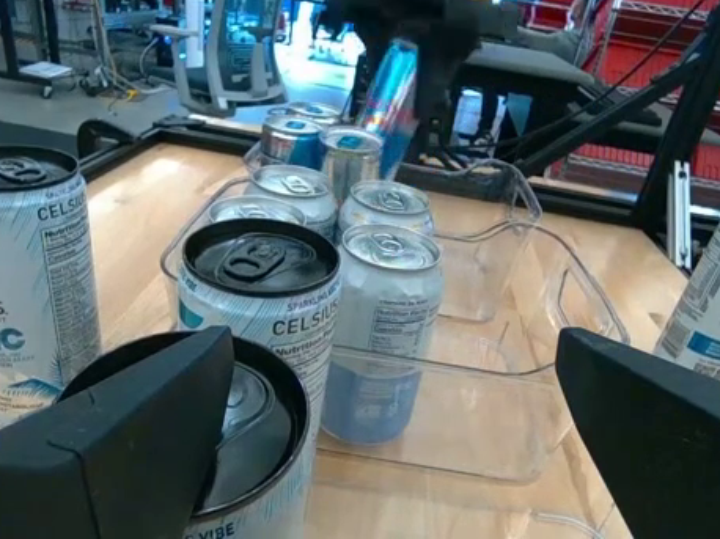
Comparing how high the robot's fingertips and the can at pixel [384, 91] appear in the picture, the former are lower.
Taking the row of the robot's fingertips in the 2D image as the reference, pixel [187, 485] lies below it.
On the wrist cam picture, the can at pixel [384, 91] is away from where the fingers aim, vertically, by 44 millimetres up.
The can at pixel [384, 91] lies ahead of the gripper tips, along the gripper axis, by 360 millimetres.
